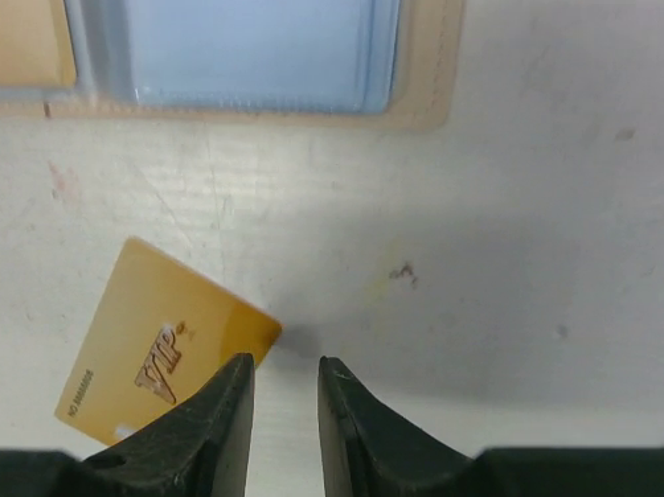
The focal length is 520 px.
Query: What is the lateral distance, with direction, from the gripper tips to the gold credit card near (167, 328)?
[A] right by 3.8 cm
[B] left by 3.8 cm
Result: B
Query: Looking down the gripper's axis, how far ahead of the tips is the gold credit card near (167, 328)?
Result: 1.8 cm
